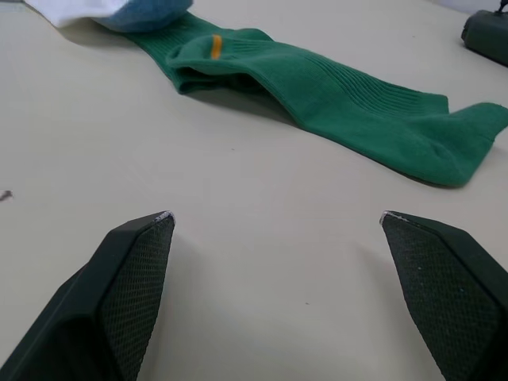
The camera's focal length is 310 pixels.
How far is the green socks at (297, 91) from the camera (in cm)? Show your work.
Physical size ≈ 24.3 cm
Opposite edges: (132, 40), (488, 151)
Apparent size = √((488 - 132)² + (151 - 40)²) = 373 px
Distance from the camera = focal length × physical size / apparent size = 310 × 24.3 / 373 = 20.2 cm
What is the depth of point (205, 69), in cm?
17.2
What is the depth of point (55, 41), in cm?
21.4
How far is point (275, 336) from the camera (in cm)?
9.6
